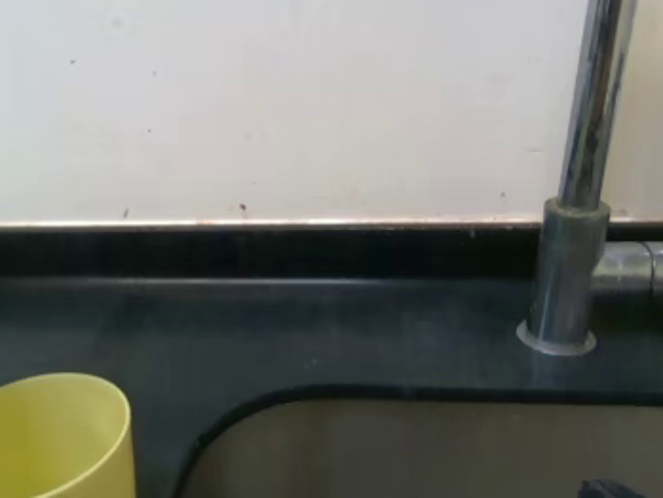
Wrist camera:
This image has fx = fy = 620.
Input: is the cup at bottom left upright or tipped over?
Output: The cup is standing upright.
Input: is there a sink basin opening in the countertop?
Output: Yes, at the bottom of the view.
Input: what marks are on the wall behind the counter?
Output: Small dark specks
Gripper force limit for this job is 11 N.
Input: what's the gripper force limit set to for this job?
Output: The gripper force limit is 11 N.
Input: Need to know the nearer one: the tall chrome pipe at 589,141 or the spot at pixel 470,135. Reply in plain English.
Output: Between the tall chrome pipe at 589,141 and the spot at pixel 470,135, the one closer to the camera is the tall chrome pipe at 589,141.
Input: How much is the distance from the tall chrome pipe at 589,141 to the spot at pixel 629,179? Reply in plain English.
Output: The vector from the tall chrome pipe at 589,141 to the spot at pixel 629,179 has a length of 14.7 centimeters.
